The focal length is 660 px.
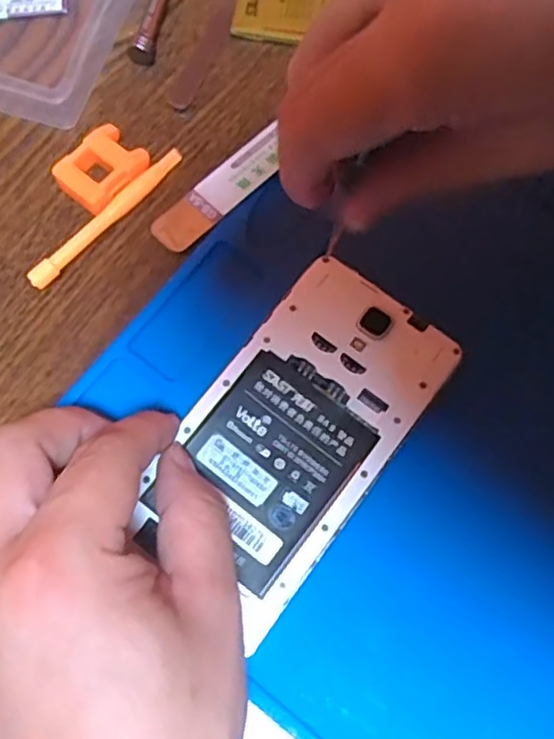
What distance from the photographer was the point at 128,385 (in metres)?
0.26

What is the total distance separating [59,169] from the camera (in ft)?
0.89

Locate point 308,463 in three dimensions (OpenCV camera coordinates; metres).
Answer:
(0.012, 0.035, 0.246)

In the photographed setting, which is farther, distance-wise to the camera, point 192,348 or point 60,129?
point 60,129

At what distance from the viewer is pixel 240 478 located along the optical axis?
0.797 ft

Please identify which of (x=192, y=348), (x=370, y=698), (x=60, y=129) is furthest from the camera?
(x=60, y=129)

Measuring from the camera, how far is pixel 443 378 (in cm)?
25.4

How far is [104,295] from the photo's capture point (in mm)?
270

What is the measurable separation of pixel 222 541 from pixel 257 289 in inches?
4.16

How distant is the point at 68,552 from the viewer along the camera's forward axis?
0.17 metres

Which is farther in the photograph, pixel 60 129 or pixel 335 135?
pixel 60 129

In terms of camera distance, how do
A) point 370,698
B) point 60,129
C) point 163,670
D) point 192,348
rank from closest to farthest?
1. point 163,670
2. point 370,698
3. point 192,348
4. point 60,129

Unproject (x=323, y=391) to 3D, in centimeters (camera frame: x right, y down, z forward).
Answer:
(1.7, 0.9, 25.2)

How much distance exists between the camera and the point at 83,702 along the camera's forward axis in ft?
0.54

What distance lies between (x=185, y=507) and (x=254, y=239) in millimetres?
116

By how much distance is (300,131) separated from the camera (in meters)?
0.17

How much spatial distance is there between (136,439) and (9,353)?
86mm

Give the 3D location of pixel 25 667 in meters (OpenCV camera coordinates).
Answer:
(-0.063, 0.075, 0.165)

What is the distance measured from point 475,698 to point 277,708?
7.0 cm

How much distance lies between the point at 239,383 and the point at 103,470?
0.07 meters

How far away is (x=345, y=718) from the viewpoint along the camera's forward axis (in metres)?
0.23

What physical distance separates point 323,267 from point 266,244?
0.03 meters

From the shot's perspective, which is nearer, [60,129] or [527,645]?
[527,645]
